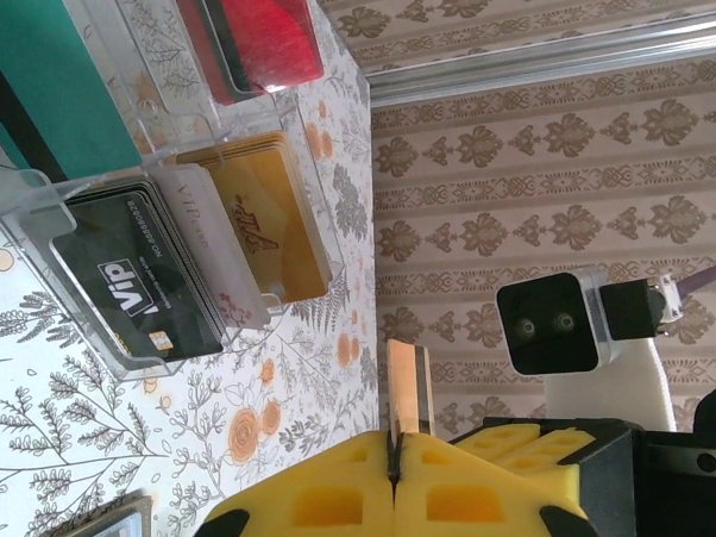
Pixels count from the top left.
Prompt: how much do i slide the jaws over and up or down so they're lined up on the red card at (256, 43)
I need it in mm.
Response: left: 62 mm, up: 80 mm

Prompt: Ignoring left-right and up-down, how far ahead of the fingers along the gripper's axis is the red card at (256, 43)? I need it in mm.
Response: approximately 170 mm

Prompt: What's the left-right and up-down distance between where the gripper is pointing and the teal card at (60, 85)? I need it in mm.
Response: left: 125 mm, up: 65 mm

Prompt: Looking at this frame, how far are the fingertips from the black VIP card at (131, 280)? I need it in mm.
Response: approximately 170 mm

Prompt: What distance lies between the gold card at (268, 222) and the tips of the gripper? I need it in mm.
Response: approximately 165 mm

